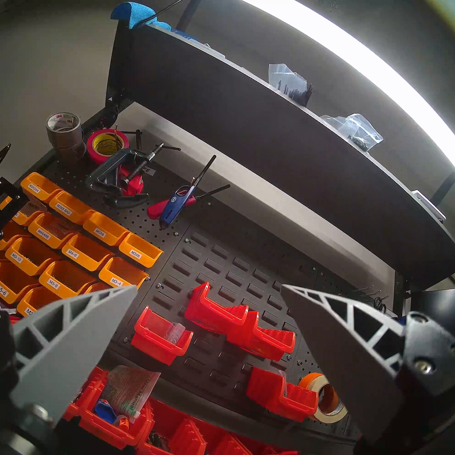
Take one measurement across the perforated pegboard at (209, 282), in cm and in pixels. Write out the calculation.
True size ≈ 51.4 cm
Endpoints: (162, 377), (243, 216)
Apparent size = sqrt((243 - 162)^2 + (377 - 216)^2) = 180 px
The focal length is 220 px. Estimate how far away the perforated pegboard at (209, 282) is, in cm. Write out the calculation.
Distance from the camera = focal length * true size / apparent size = 220 * 51.4 / 180 = 62.8 cm
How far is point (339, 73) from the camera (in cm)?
101.7
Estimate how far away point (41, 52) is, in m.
0.948
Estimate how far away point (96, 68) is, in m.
1.001
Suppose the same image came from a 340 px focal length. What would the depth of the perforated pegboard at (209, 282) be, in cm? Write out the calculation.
Distance from the camera = focal length * true size / apparent size = 340 * 51.4 / 180 = 97.1 cm
